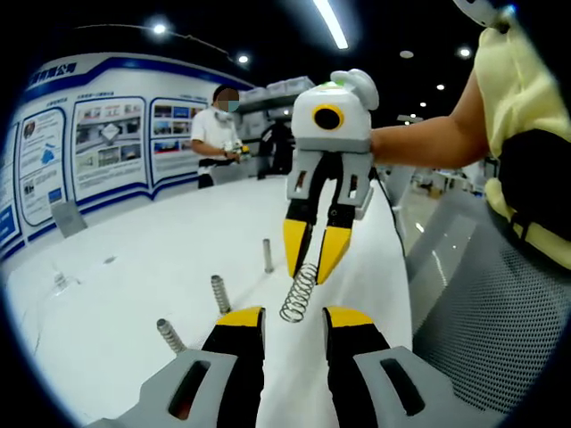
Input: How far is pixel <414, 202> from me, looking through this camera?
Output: 335.3 cm from the camera.
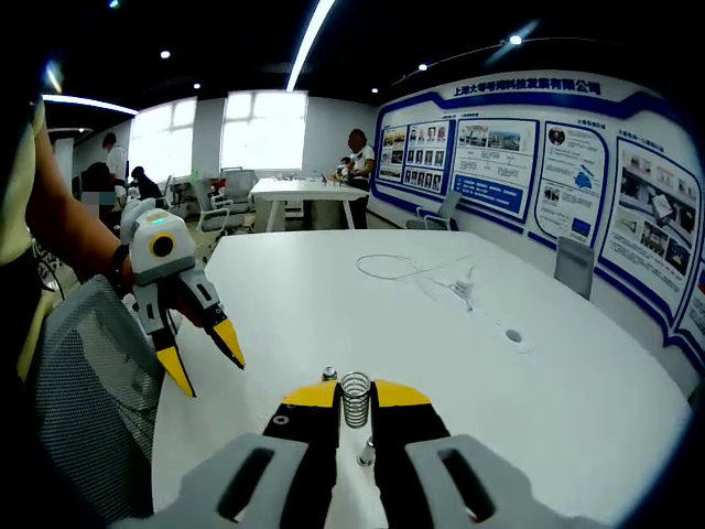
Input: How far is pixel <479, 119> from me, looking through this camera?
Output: 198.0 cm from the camera.
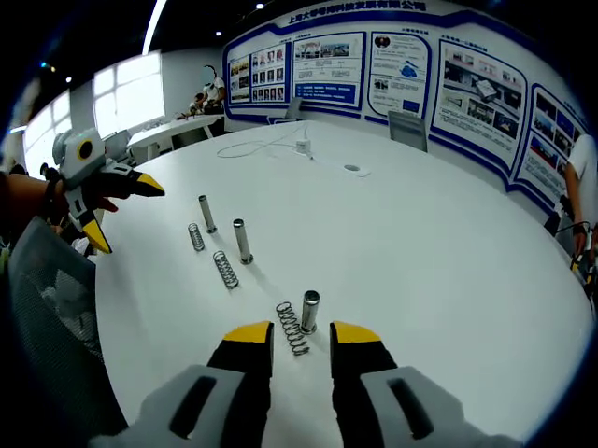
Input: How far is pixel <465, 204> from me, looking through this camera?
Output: 38.1 cm from the camera.
